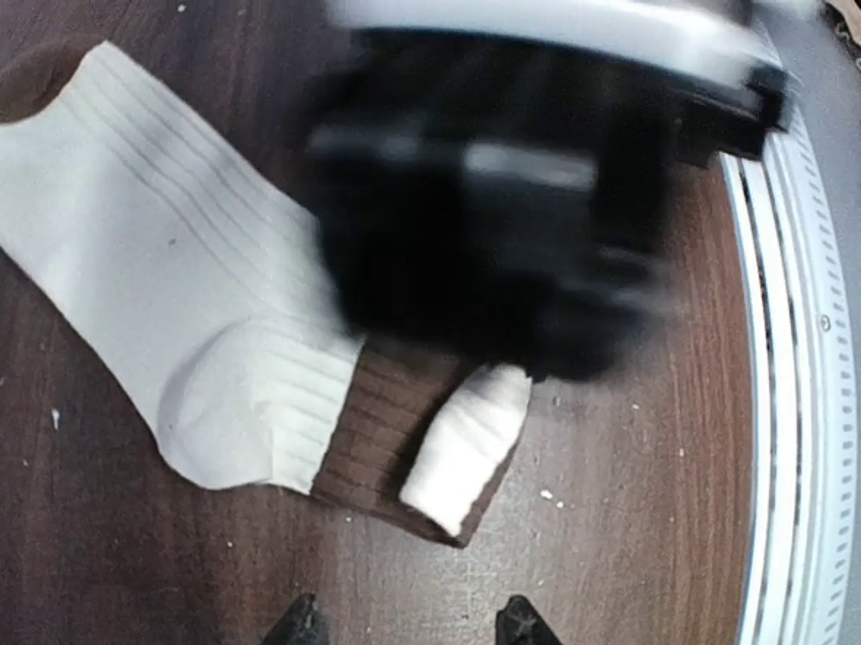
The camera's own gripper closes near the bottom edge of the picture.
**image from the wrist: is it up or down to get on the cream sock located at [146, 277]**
up

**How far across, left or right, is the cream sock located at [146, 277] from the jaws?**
81 mm left

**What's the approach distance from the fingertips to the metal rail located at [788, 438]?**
111 mm

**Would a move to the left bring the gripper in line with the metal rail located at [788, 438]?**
no

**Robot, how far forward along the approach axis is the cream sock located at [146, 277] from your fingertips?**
70 mm

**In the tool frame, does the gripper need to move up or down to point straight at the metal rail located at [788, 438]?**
down

